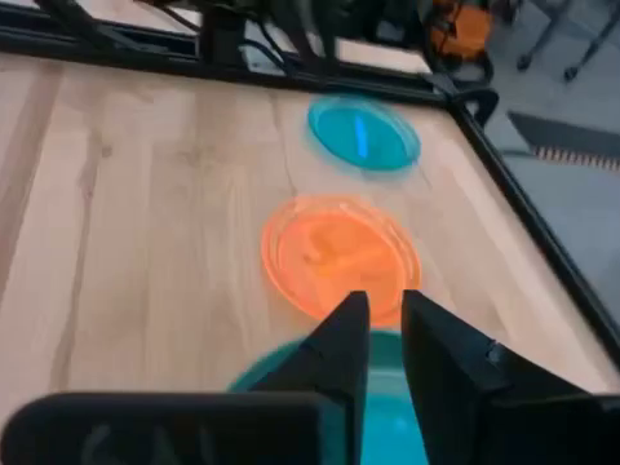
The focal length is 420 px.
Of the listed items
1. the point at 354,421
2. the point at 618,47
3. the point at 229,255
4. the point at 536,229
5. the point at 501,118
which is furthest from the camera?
the point at 618,47

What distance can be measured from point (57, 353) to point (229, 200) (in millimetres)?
194

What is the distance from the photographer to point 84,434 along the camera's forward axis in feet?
0.121

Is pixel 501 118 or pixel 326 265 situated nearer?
pixel 326 265

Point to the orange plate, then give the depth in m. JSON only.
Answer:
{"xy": [340, 252], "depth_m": 0.416}

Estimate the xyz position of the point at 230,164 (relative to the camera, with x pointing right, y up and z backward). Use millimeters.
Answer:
(-84, 73, -457)

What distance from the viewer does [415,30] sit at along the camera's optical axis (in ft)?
9.119

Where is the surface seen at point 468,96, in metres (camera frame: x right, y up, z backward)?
(0.253, 0.218, -0.650)

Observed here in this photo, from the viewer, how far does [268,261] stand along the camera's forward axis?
38.8cm

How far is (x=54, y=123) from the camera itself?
432mm

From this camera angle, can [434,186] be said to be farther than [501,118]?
No

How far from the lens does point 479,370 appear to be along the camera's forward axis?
6.2 cm

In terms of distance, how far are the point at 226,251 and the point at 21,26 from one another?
369mm

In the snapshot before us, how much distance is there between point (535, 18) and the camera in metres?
3.569

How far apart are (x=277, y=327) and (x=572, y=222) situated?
7.418 feet

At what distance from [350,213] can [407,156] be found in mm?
146

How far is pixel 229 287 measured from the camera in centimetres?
36.1

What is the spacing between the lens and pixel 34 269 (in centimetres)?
33.0
